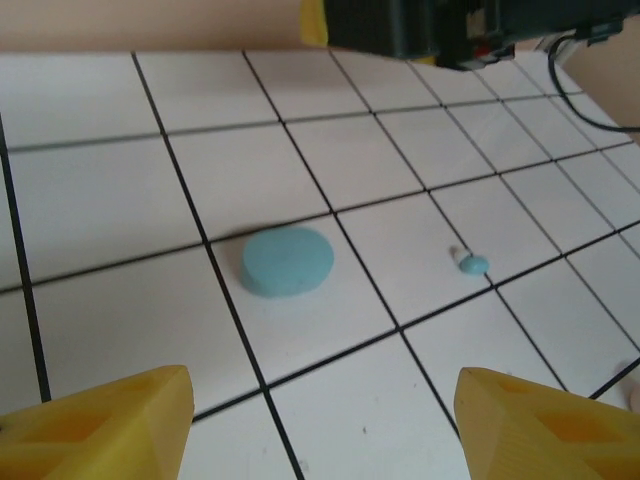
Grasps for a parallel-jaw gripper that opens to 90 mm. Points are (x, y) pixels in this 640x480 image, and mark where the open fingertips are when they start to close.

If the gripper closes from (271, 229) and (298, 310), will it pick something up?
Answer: Yes

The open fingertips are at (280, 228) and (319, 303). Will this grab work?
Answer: Yes

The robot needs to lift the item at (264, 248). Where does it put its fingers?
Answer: [[215, 277], [337, 247]]

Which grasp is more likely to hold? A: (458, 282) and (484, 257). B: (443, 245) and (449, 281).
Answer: A

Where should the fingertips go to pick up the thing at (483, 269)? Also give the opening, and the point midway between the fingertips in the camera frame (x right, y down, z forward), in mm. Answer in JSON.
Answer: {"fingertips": [[437, 252], [503, 283]], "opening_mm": 60, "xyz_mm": [121, 20, 313]}

